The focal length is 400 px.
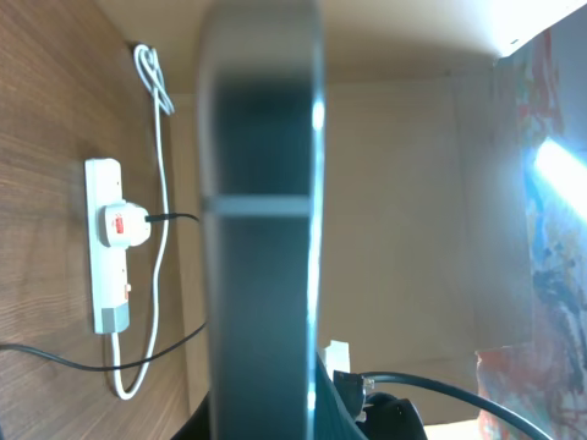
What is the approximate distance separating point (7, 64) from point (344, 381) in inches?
14.05

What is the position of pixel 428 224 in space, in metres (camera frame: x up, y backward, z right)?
(-0.010, -0.921, 0.309)

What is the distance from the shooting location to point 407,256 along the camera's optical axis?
0.92 meters

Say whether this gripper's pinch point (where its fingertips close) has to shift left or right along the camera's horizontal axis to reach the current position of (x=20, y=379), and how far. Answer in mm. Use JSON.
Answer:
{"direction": "left", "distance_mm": 214}

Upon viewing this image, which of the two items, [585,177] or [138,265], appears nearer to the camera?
[138,265]

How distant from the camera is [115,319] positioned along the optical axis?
1.458ft

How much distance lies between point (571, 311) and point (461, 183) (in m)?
2.20

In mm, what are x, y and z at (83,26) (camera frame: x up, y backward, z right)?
(232, -461, -251)

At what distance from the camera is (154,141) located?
734 millimetres

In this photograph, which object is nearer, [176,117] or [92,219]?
[92,219]

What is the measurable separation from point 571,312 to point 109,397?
115.05 inches

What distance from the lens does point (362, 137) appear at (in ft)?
2.93

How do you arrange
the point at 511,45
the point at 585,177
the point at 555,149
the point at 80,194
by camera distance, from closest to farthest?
the point at 80,194 → the point at 511,45 → the point at 585,177 → the point at 555,149

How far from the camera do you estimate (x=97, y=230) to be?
438 millimetres

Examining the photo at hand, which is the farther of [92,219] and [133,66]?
[133,66]

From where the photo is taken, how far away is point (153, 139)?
2.381 feet

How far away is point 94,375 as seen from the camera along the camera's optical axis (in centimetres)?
43.2

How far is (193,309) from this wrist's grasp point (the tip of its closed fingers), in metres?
0.82

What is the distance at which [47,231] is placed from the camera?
0.36 m

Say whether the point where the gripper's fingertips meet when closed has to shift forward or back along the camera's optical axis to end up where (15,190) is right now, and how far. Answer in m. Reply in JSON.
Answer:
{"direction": "forward", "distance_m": 0.222}

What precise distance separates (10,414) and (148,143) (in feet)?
1.61

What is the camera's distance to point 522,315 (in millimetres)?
960

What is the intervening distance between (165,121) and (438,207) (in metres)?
0.63

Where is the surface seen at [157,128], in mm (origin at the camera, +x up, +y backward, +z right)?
(170, -729, -255)

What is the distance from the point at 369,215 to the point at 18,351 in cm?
72.2

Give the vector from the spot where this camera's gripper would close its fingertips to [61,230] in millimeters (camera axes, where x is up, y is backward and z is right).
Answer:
(24, -288, -226)

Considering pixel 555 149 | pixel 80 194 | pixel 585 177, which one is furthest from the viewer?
pixel 555 149
